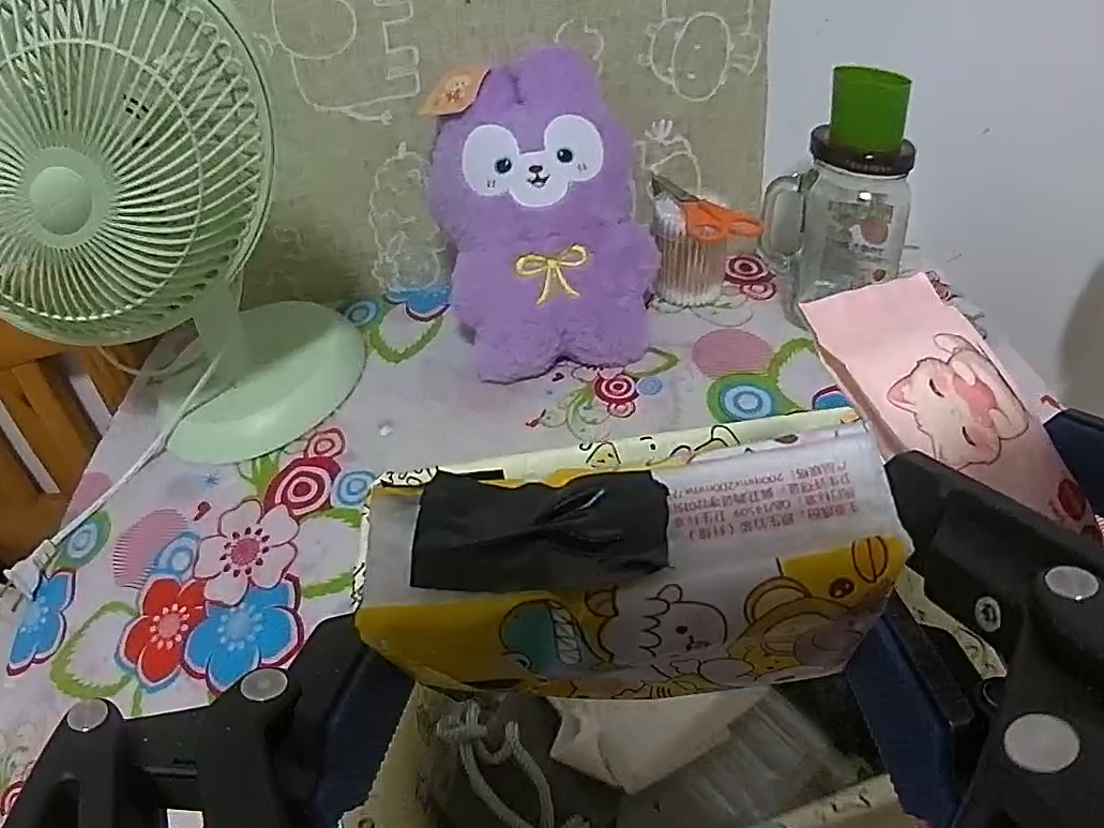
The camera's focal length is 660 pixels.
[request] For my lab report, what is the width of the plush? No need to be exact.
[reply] 12 centimetres
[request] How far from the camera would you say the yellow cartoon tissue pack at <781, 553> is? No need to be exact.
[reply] 8 centimetres
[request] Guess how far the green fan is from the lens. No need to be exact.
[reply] 20 centimetres
